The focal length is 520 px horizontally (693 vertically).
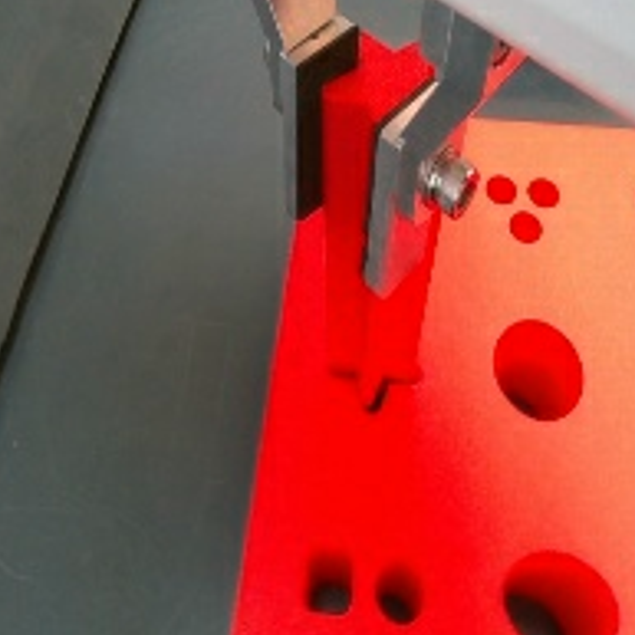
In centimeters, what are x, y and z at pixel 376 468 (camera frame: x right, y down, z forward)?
(2.2, 4.3, 19.3)

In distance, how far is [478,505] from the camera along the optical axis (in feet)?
0.607

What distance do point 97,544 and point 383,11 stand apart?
1.115 ft

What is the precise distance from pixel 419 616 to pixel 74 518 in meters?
0.166

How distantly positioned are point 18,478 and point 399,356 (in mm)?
194

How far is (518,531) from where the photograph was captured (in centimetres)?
18.0

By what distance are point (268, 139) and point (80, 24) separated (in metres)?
0.156

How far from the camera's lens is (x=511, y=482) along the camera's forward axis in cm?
18.8

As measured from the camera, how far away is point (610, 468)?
0.616 ft

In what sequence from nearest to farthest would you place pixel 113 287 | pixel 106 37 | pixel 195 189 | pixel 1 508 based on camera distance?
pixel 1 508, pixel 113 287, pixel 195 189, pixel 106 37

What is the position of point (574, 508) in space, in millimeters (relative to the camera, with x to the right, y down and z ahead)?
(92, 51, 182)

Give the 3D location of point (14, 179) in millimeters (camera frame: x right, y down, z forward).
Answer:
(-180, -62, 306)

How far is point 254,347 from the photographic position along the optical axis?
10.91 inches

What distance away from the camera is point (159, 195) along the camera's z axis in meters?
0.329

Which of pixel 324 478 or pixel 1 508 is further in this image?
pixel 1 508

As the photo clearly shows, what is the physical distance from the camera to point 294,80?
130 millimetres

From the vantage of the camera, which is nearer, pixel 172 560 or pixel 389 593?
pixel 389 593

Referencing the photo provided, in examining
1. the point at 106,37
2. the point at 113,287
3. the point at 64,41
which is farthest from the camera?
the point at 106,37

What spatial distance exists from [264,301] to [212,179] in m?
0.083

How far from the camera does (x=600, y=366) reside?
20.6 cm

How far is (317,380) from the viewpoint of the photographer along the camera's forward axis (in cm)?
21.1

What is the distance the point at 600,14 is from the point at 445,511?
0.482 ft

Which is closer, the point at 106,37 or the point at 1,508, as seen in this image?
the point at 1,508
